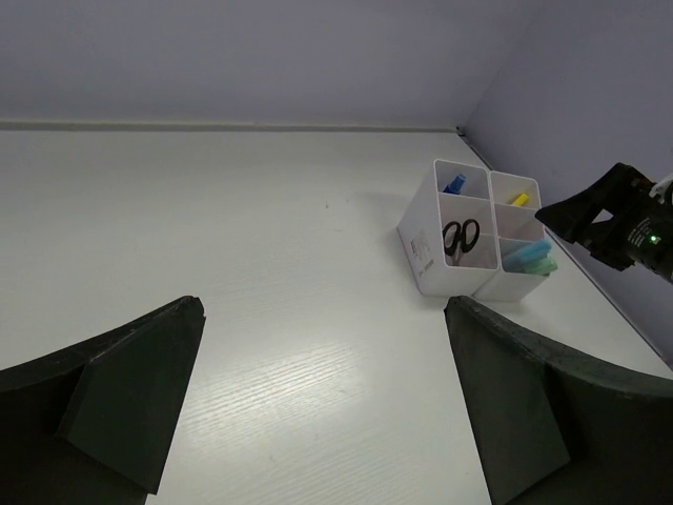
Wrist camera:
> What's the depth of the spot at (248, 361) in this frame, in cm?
It's about 43.8 cm away.
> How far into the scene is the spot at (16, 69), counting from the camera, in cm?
Approximately 52.6 cm.
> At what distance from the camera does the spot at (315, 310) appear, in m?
It's 0.509 m away.
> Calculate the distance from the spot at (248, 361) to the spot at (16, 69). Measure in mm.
Around 485 mm, point to point.
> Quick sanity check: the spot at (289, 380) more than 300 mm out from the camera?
Yes.
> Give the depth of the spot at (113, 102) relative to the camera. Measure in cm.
The spot at (113, 102) sits about 61.2 cm away.
